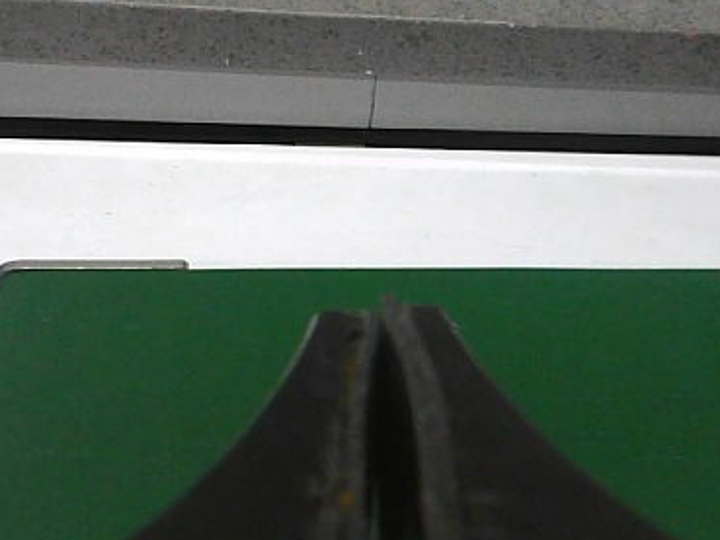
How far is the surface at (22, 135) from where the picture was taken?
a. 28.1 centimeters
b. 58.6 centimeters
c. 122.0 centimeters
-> b. 58.6 centimeters
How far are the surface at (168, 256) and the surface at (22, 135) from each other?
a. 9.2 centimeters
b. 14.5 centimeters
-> b. 14.5 centimeters
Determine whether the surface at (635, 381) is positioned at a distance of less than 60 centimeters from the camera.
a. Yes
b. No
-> a. Yes
